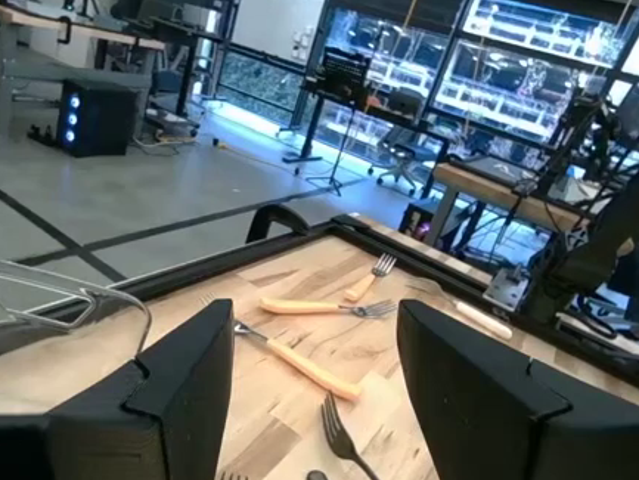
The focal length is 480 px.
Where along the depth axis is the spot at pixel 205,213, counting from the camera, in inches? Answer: 115.9 in.
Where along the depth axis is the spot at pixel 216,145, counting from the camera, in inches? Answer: 176.0 in.
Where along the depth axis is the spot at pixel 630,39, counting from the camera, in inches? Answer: 154.5 in.
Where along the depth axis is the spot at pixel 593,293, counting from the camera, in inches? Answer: 28.7 in.
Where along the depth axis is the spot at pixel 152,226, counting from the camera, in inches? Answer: 100.1 in.
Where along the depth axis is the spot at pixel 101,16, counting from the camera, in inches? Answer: 128.6 in.
